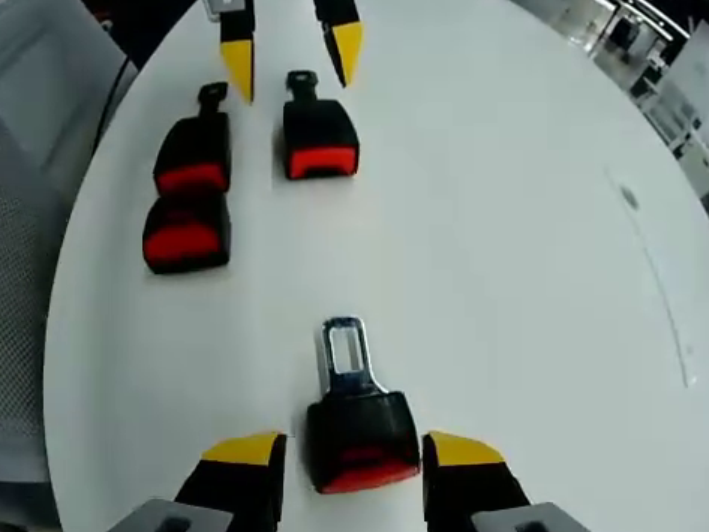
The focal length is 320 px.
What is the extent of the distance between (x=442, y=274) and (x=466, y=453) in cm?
13.3

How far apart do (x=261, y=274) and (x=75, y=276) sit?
0.473ft

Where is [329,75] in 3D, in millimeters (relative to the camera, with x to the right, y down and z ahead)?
(-25, -203, 294)

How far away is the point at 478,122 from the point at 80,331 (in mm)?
396

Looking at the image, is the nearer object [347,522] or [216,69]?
[347,522]

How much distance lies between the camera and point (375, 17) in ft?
1.367

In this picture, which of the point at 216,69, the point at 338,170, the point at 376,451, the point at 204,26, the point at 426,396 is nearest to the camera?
the point at 376,451

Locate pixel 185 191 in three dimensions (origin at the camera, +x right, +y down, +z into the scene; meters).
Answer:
(-0.106, -0.048, 0.176)

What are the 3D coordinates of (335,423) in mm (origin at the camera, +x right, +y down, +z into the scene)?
(-8, 71, 132)

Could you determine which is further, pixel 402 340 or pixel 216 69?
pixel 216 69

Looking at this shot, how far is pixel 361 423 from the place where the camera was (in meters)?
0.131

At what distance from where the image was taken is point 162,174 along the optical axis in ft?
0.565

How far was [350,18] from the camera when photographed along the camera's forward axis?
17.0 centimetres

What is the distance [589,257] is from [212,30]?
0.558 metres

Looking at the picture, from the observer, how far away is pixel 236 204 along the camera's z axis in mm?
204

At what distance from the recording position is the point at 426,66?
340mm

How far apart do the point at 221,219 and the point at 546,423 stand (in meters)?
0.245

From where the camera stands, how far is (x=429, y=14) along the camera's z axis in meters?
0.482

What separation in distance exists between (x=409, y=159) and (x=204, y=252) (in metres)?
0.173

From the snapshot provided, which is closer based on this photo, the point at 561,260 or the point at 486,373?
the point at 486,373

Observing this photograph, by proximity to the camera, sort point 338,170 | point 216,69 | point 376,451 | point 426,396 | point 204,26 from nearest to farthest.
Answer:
point 376,451 → point 426,396 → point 338,170 → point 216,69 → point 204,26

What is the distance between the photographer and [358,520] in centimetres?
13.0

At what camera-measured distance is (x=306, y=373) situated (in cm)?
16.3
